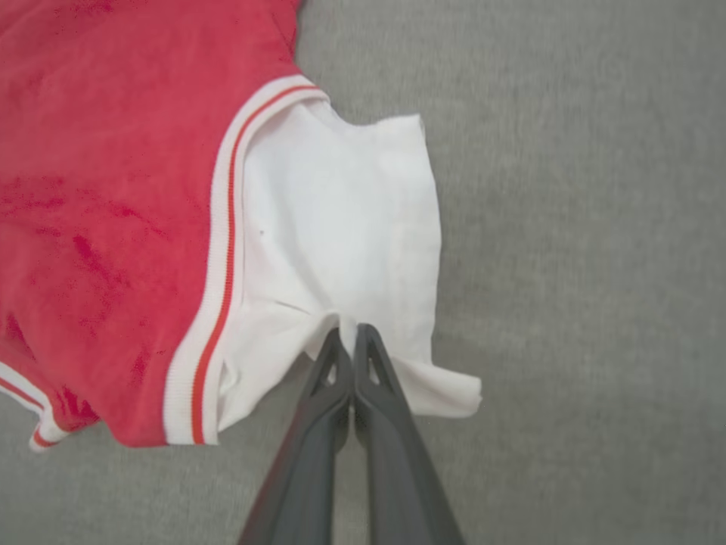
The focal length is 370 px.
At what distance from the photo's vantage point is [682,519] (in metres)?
0.120

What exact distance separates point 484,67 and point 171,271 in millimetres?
171

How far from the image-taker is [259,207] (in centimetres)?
15.3

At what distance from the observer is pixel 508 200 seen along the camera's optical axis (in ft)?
0.509

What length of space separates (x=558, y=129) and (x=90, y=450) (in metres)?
0.249

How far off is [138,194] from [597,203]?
0.199 m

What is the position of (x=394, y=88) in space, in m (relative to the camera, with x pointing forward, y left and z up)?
(0.175, -0.015, 0.087)

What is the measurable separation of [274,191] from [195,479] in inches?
4.86

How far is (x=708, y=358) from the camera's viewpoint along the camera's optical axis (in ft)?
0.430

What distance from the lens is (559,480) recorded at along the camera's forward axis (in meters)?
0.131

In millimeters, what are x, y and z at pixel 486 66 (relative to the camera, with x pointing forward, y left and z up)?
(175, -58, 96)

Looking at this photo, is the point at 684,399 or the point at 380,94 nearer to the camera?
the point at 684,399

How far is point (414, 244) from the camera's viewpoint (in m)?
0.147

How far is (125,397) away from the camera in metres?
0.141

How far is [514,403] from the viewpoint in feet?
0.451

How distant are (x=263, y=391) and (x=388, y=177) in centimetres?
9.7

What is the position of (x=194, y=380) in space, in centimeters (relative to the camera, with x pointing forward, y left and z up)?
(14.1, 6.5, -4.2)

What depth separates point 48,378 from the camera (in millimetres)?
150

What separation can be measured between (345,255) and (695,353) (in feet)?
0.423
